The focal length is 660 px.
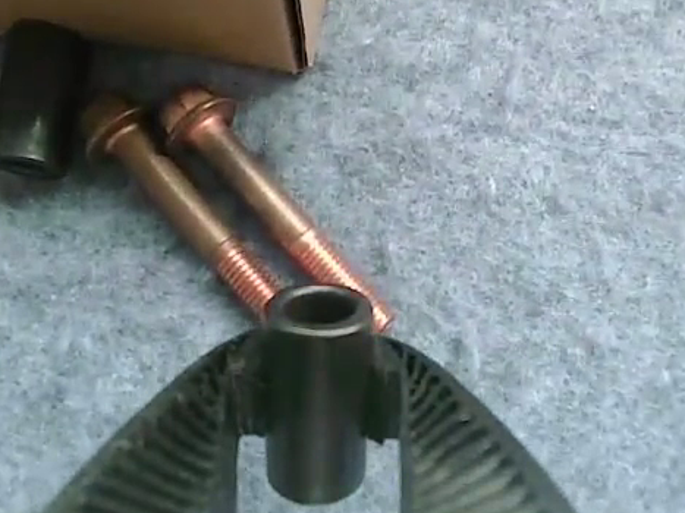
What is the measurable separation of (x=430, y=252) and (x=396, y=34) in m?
0.06

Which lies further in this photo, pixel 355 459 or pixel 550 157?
pixel 550 157

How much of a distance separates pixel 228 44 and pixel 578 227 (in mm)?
98

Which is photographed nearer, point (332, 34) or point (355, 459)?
point (355, 459)

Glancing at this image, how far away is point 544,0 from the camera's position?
17.4 centimetres

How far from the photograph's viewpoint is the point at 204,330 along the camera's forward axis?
6.37 inches

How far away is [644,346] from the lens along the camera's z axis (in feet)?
0.52

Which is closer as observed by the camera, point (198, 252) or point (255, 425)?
point (255, 425)

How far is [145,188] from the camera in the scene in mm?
161

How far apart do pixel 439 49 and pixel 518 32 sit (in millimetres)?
22

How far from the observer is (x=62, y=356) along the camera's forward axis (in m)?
0.16

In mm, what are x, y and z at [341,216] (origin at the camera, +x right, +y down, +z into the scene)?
(0, -10, 166)

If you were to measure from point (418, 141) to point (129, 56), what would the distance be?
78 mm

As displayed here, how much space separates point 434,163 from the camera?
0.17 m

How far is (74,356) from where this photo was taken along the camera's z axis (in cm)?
16.2

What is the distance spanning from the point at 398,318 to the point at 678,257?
0.235 feet

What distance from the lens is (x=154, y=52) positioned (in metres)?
0.17

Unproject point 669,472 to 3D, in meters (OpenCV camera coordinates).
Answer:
(0.076, 0.050, 0.155)

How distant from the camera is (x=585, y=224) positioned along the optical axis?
16.4 centimetres

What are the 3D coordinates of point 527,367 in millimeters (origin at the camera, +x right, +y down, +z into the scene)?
(44, 26, 159)

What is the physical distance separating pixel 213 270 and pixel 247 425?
0.06 meters
